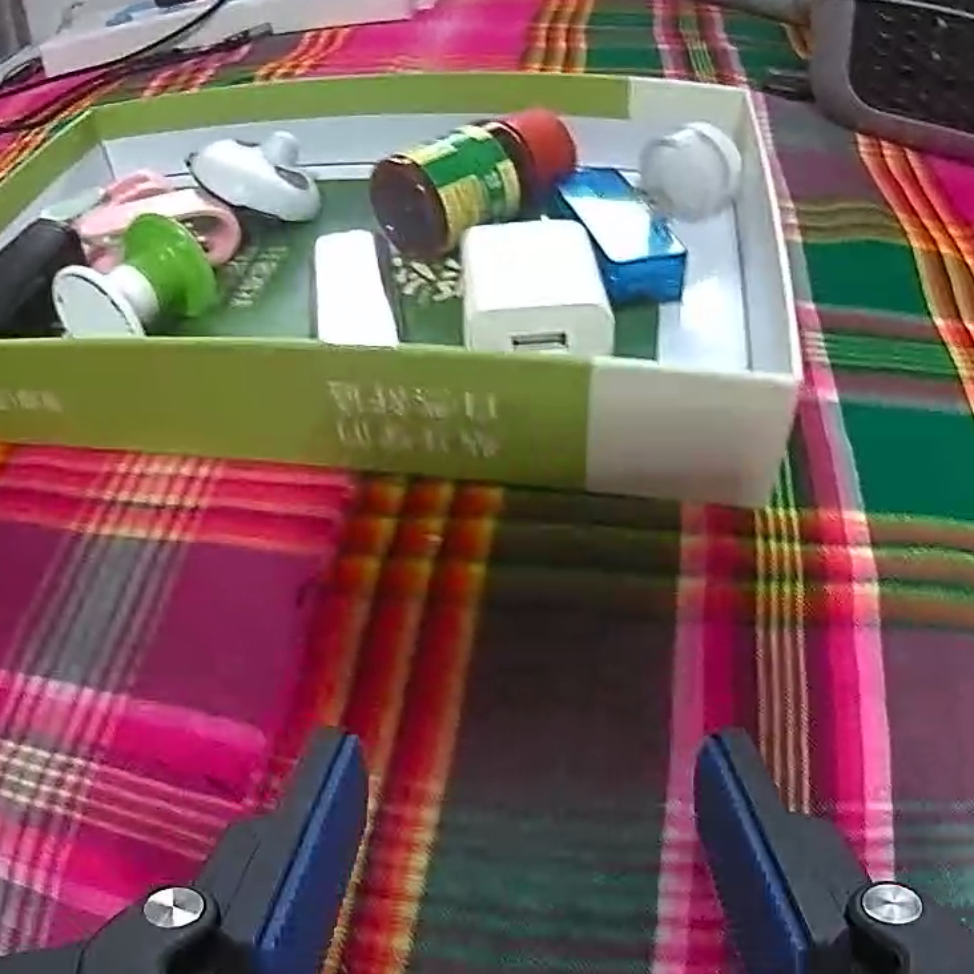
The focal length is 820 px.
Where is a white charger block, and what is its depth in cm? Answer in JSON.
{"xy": [532, 288], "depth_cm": 17.7}
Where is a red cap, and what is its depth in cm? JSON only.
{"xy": [547, 137], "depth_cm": 21.5}
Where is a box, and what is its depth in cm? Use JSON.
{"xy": [696, 426], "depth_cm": 14.7}
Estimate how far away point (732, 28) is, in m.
0.383
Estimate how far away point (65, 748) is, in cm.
13.3
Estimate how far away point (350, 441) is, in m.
0.164
